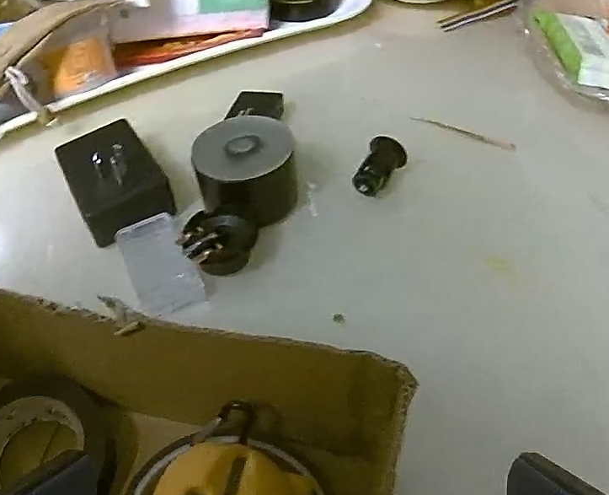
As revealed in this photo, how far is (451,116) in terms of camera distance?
0.426 meters

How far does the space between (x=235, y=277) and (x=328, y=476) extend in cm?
13.1

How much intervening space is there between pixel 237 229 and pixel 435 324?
0.114 m

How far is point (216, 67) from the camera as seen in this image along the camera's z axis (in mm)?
498

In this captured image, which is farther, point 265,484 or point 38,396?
point 38,396

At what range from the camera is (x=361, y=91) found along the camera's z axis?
0.455 meters

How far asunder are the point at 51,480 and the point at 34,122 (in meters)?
0.432

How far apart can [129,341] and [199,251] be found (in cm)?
9.8

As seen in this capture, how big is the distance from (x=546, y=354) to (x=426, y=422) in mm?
70

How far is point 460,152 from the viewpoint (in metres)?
0.398

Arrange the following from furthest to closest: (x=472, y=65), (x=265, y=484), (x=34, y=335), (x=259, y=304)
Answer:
(x=472, y=65) > (x=259, y=304) > (x=34, y=335) > (x=265, y=484)

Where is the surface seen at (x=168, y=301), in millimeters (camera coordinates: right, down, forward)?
(-69, 27, 318)

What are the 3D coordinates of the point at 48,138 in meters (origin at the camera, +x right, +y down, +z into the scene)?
(-0.194, -0.086, 0.451)

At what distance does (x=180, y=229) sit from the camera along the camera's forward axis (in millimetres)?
365

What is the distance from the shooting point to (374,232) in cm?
35.1

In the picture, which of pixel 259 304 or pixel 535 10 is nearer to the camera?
pixel 259 304

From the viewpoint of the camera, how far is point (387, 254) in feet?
1.109

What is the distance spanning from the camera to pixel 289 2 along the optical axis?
52.3cm

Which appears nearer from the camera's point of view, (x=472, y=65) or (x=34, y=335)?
(x=34, y=335)

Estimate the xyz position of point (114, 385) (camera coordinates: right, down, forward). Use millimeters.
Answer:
(-82, 58, 259)

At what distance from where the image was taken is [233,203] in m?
0.341

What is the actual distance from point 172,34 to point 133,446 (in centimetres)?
36.0

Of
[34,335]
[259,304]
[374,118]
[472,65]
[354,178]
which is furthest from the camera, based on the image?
[472,65]
